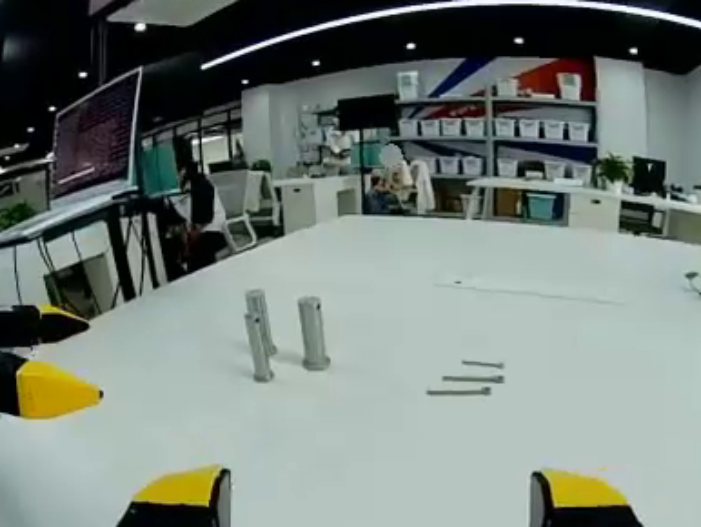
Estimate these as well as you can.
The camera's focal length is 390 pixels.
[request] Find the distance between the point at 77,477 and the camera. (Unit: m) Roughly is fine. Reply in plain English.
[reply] Its depth is about 0.2 metres.
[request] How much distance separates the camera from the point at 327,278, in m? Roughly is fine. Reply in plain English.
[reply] The point at 327,278 sits about 0.6 metres away.
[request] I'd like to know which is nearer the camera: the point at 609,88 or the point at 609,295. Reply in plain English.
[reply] Pretty sure it's the point at 609,295.
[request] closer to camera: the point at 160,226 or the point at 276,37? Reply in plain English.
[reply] I'd say the point at 160,226.
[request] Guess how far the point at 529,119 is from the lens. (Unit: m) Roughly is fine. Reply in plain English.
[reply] Estimated at 4.5 metres.
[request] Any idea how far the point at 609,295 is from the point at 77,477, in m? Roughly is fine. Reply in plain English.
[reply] About 0.6 metres, straight-line.
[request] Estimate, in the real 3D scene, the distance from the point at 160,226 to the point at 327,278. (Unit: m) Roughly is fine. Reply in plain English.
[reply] 1.9 metres
